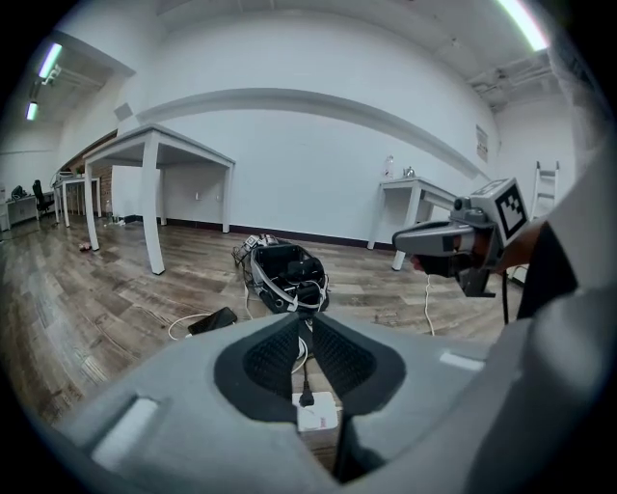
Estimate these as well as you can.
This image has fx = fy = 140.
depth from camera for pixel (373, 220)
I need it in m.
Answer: 1.56 m
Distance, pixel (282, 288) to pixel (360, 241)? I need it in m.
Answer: 1.24 m
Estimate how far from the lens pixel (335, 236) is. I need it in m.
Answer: 1.58 m
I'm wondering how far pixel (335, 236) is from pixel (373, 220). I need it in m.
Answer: 0.48 m
